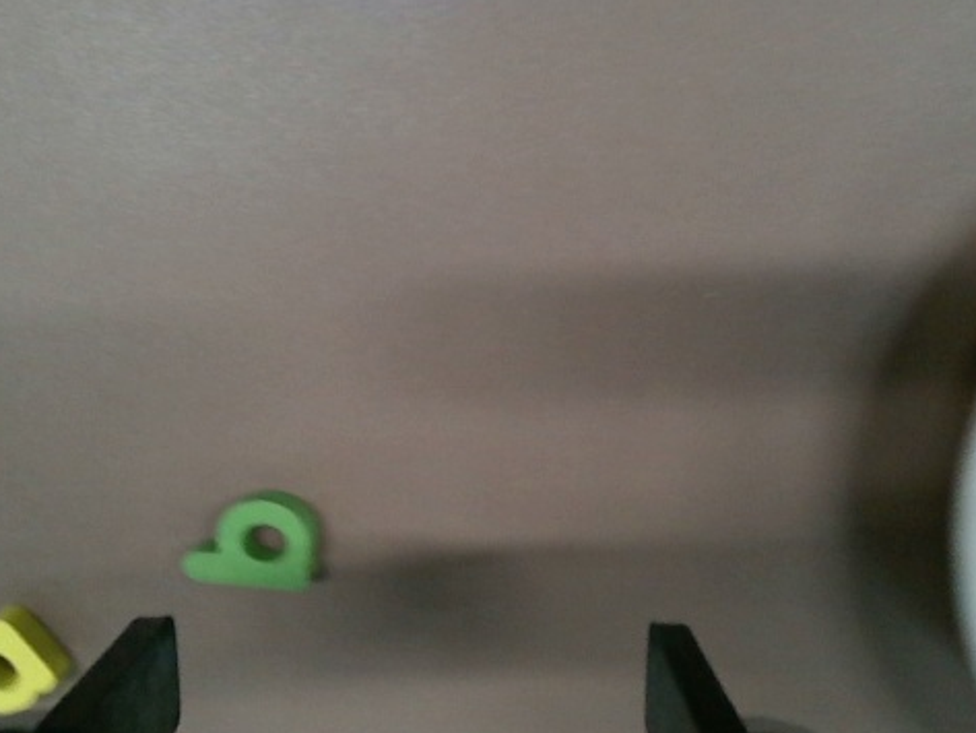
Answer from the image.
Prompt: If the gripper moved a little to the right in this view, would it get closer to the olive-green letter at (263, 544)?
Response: no

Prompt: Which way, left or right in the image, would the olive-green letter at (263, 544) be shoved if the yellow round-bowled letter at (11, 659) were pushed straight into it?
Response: right

